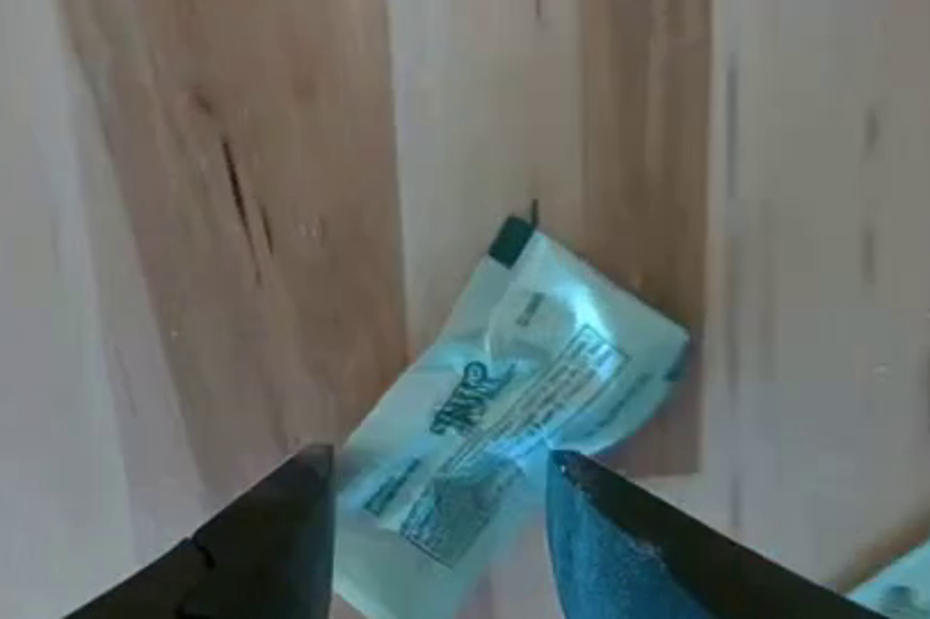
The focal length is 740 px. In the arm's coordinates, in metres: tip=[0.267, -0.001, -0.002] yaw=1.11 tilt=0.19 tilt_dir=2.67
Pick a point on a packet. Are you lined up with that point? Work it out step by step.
Packet: pixel (544, 375)
Where the gripper would land: (453, 490)
Offset right in the picture ~ 0.013 m
Offset up in the picture ~ 0.017 m
Picture right, in the arm's axes = (cos(yaw), sin(yaw)) = (cos(1.11), sin(1.11)) = (0.445, 0.896)
Picture up, in the arm's axes = (-sin(yaw), cos(yaw)) = (-0.896, 0.445)
Move = offset right * picture right + offset up * picture up = 0.013 * (0.445, 0.896) + 0.017 * (-0.896, 0.445) = (-0.009, 0.019) m
New position = tip + move = (0.267, -0.001) + (-0.009, 0.019) = (0.258, 0.018) m
Length of the move = sqrt((-0.009)**2 + 0.019**2) = 0.021 m
Lined up (within 0.02 m)? 0.021 >= 0.02, so no
